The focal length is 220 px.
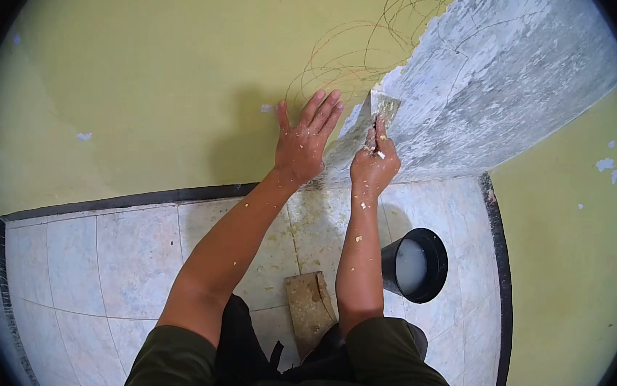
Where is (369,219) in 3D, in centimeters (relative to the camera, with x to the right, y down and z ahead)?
(10.1, 4.3, 35.9)

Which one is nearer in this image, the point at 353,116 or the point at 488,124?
the point at 353,116

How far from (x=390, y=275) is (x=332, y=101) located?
1.695 feet

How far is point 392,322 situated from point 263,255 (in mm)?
499

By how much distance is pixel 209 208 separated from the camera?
27.79 inches

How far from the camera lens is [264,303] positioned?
667mm

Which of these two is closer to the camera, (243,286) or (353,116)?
(353,116)

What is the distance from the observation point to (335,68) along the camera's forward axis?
29.2cm

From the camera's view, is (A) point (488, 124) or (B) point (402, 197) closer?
(A) point (488, 124)

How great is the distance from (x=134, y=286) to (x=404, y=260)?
3.142ft

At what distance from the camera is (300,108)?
1.227ft

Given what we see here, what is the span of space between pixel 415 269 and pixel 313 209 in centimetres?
42.8

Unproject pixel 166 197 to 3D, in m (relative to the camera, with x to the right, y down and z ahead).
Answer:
(-0.505, 0.016, 0.678)

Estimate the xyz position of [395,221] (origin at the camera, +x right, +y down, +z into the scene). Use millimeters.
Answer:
(361, 118, 878)

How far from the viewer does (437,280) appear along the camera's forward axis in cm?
62.0

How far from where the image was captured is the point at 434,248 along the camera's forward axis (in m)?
0.656

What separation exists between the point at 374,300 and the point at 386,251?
30.8 centimetres

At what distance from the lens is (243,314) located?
14.25 inches

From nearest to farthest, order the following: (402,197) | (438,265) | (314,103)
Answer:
(314,103) → (438,265) → (402,197)

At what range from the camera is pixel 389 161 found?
13.51 inches

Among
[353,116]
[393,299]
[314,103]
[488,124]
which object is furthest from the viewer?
[393,299]

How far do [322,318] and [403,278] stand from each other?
31.5 cm

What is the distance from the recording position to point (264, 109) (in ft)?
1.172
